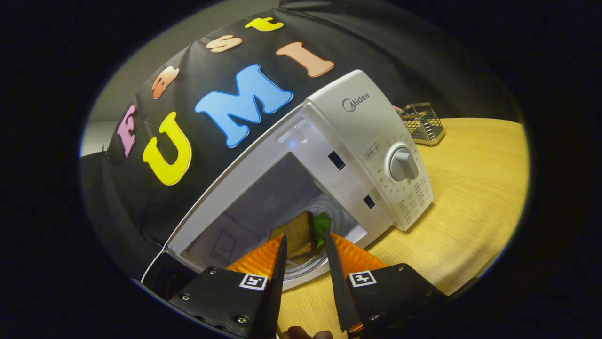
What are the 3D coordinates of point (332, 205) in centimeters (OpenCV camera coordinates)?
(5.4, 6.9, 30.0)

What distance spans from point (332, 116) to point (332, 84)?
0.037 metres

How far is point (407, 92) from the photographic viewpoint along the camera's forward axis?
1.609 feet

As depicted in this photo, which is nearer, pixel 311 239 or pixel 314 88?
pixel 311 239

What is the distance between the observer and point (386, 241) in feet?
0.664

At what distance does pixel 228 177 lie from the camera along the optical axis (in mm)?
146

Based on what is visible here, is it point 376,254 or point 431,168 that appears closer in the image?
point 376,254

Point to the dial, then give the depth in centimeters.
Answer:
[402,165], 14.3 centimeters

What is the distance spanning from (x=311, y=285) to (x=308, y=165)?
0.245 metres

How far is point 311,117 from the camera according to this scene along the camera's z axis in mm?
136

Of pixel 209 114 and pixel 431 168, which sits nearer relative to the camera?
pixel 431 168

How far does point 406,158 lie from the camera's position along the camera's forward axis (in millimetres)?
132

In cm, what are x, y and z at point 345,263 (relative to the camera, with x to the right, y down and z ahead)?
(2.8, 6.9, 8.7)

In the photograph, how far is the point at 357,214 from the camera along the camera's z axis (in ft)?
0.612

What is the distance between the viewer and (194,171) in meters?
0.534

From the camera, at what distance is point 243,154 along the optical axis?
14.5 cm

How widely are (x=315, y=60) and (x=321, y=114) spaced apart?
2.121ft

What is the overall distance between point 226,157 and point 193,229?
0.462 m
